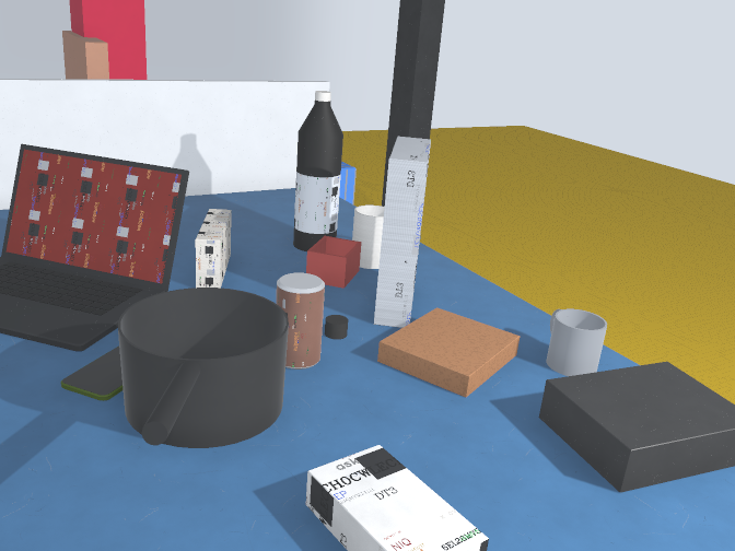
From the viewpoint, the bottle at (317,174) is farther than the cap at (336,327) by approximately 29.5 centimetres.
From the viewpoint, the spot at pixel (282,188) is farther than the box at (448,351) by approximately 85.1 centimetres.
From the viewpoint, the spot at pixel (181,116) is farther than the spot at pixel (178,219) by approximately 47.8 centimetres.
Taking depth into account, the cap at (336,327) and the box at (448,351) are 18.0 centimetres apart.
